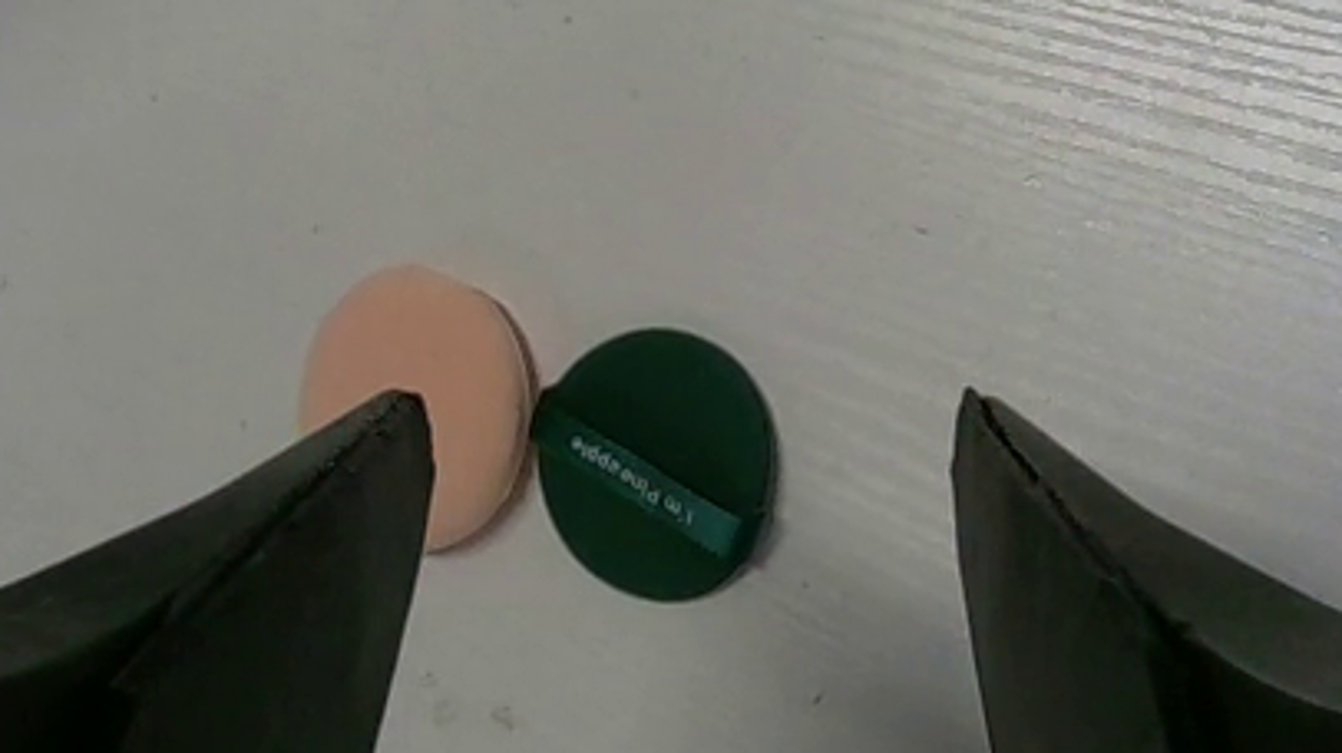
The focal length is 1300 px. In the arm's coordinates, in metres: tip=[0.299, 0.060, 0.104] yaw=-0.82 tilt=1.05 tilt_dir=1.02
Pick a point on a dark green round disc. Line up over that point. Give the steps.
Dark green round disc: at (652, 434)
Where the gripper would land: (928, 419)
Offset right in the image ≈ -0.054 m
Offset up in the image ≈ -0.003 m
Image right, in the arm's axes = (cos(yaw), sin(yaw)) = (cos(-0.82), sin(-0.82)) = (0.682, -0.731)
Image up, in the arm's axes = (-sin(yaw), cos(yaw)) = (0.731, 0.682)
Move = offset right * image right + offset up * image up = -0.054 * (0.682, -0.731) + (-0.003) * (0.731, 0.682) = (-0.039, 0.037) m
New position = tip + move = (0.299, 0.060) + (-0.039, 0.037) = (0.260, 0.097) m
Length of the move = sqrt((-0.039)^2 + 0.037^2) = 0.054 m
Already lined up (within 0.02 m)? 0.054 >= 0.02, so no
